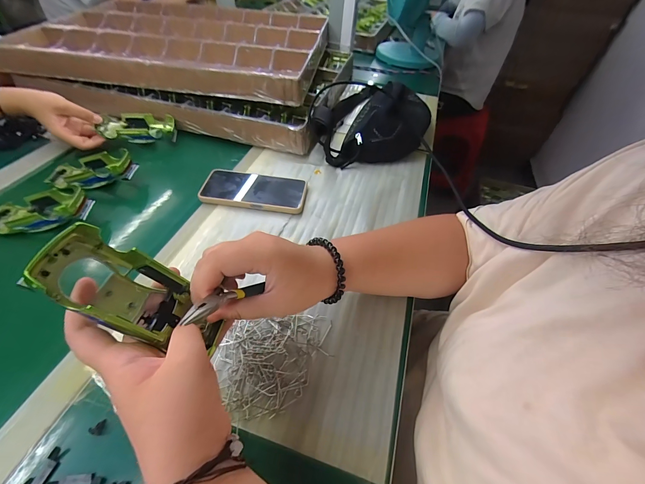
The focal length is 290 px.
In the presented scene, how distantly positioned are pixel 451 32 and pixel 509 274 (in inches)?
57.89

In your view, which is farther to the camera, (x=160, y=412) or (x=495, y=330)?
(x=495, y=330)

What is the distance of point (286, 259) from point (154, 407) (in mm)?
128

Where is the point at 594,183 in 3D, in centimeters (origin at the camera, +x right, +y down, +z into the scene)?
(21.2, -4.5, 23.0)

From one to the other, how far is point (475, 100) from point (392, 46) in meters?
0.656

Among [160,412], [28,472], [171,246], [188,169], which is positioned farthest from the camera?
[188,169]

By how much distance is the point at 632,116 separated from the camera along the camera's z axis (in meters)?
1.456

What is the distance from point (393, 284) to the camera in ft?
1.066

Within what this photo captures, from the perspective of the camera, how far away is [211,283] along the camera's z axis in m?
0.221

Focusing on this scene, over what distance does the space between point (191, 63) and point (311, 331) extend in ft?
2.230

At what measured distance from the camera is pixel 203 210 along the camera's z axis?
462 millimetres

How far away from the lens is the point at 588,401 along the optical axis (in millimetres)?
186

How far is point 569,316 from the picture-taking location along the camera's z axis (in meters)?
0.214

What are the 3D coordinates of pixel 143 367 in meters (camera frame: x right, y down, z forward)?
(-0.116, 0.082, 0.191)

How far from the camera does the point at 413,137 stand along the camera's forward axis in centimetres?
57.8

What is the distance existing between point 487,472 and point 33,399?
39.2 centimetres

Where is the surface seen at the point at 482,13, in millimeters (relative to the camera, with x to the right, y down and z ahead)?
(605, -865, 1116)

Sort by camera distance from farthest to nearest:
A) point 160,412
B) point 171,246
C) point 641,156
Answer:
point 171,246, point 641,156, point 160,412

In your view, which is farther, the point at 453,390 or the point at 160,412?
the point at 453,390

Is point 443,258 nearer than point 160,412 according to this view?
No

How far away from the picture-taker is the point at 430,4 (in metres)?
0.880

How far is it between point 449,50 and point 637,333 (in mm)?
1324

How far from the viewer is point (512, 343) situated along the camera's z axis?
241mm
